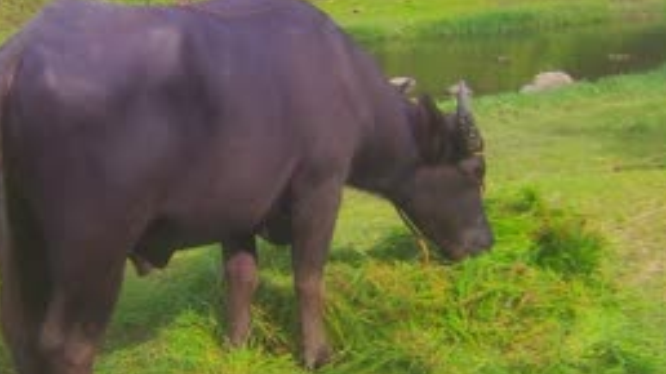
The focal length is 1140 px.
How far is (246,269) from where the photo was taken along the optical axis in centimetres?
527

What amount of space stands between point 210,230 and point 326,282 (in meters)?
1.25

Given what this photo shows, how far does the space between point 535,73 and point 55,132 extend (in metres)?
17.9

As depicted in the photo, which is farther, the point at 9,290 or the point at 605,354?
the point at 605,354

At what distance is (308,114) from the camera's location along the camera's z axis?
4.87m

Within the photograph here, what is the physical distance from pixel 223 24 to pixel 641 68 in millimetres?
17785

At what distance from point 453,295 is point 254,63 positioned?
152 cm

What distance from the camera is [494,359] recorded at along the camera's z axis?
4.94 metres

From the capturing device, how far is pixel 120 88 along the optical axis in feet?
13.1

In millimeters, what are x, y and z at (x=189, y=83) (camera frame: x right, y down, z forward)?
(-541, -388, 4246)

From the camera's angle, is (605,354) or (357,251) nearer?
(605,354)

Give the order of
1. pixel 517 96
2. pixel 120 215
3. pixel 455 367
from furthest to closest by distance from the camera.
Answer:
pixel 517 96 → pixel 455 367 → pixel 120 215

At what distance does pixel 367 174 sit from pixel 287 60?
112 cm

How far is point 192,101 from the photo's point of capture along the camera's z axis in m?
4.26

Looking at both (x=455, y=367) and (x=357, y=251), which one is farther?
(x=357, y=251)

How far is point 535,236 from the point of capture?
607 centimetres

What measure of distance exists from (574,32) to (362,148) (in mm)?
23658

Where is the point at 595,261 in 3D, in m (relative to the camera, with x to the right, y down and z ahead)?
(1.34, 0.39, 5.94)

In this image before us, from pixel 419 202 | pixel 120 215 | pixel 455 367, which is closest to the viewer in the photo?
pixel 120 215

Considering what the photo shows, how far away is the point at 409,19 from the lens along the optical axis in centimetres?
2861

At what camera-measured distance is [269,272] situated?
20.2 ft

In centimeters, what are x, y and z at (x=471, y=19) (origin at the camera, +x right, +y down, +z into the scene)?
(340, -416, 2862)

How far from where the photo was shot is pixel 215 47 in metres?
4.40
